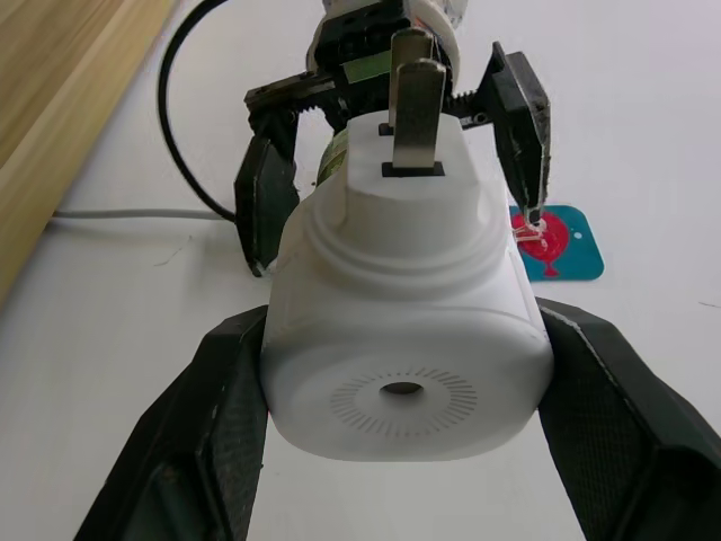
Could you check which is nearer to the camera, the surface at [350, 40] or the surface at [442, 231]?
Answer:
The surface at [442, 231]
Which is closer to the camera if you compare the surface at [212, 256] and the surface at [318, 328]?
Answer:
The surface at [318, 328]
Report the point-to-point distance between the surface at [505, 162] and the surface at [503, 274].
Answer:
107 mm
